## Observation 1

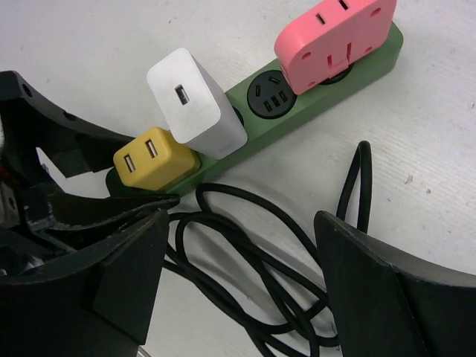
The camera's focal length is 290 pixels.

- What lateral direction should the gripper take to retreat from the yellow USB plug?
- Right
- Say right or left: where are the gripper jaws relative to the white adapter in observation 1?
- Right
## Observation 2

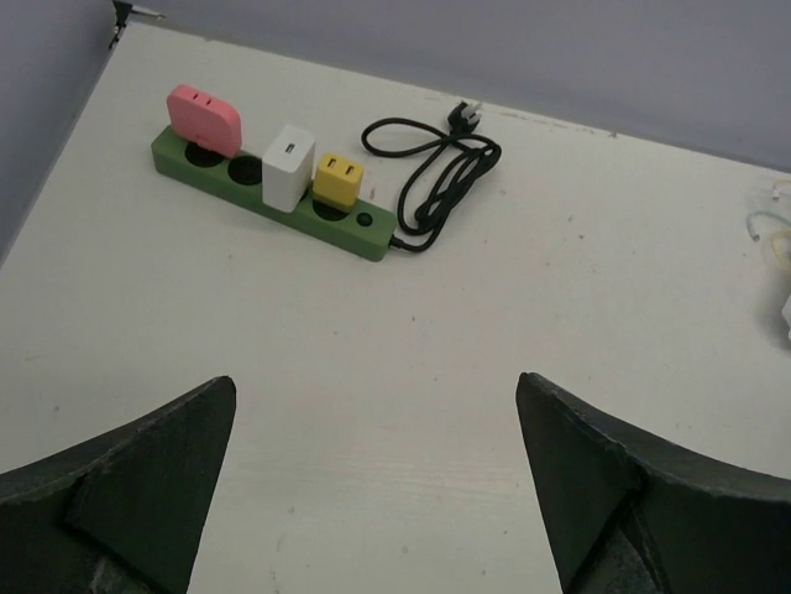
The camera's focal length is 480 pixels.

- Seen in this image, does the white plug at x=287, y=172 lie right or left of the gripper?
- Left
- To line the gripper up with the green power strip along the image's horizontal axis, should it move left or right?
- Left
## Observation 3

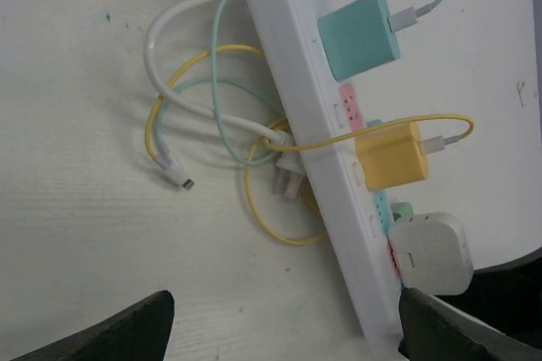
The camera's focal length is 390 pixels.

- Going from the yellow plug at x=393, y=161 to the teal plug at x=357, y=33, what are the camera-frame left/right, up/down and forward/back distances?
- 1 inch left, 3 inches up, 1 inch back
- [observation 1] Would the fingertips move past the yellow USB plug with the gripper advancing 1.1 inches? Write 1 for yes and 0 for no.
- 0
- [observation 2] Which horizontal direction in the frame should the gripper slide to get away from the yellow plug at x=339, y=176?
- Right
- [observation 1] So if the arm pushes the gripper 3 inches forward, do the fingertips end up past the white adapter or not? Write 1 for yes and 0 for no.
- 1
